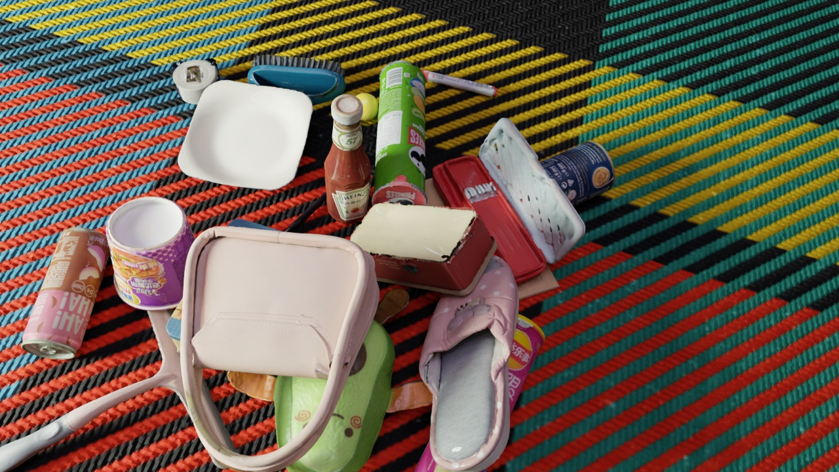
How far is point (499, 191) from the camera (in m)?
0.73
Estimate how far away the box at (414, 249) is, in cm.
71.2
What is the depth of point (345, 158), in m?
0.70
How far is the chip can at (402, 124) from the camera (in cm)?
83.3
